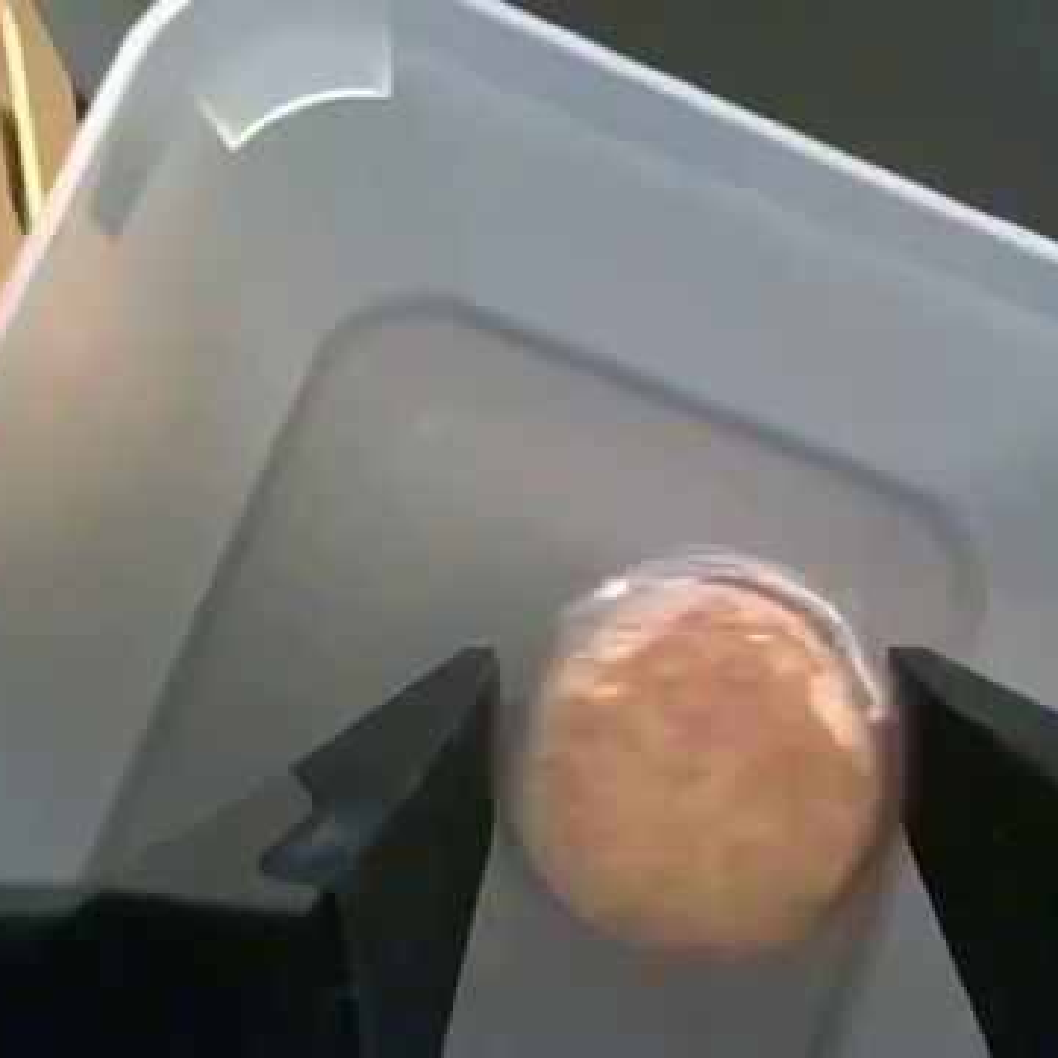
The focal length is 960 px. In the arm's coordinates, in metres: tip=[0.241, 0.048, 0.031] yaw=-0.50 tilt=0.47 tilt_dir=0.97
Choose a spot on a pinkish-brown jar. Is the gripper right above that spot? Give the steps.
Pinkish-brown jar: at (703, 756)
Spot straight below the gripper: (706, 694)
Error right in the image ≈ -0.003 m
Error up in the image ≈ -0.004 m
Image right, in the arm's axes = (cos(yaw), sin(yaw)) = (cos(-0.50), sin(-0.50)) = (0.878, -0.479)
Image up, in the arm's axes = (-sin(yaw), cos(yaw)) = (0.479, 0.878)
Move = error right · image right + error up · image up = -0.003 · (0.878, -0.479) + (-0.004) · (0.479, 0.878) = (-0.005, -0.002) m
New position = tip + move = (0.241, 0.048) + (-0.005, -0.002) = (0.236, 0.046) m
Distance to move = √((-0.005)² + (-0.002)²) = 0.005 m
Lined up (within 0.02 m)? 0.005 < 0.02, so yes
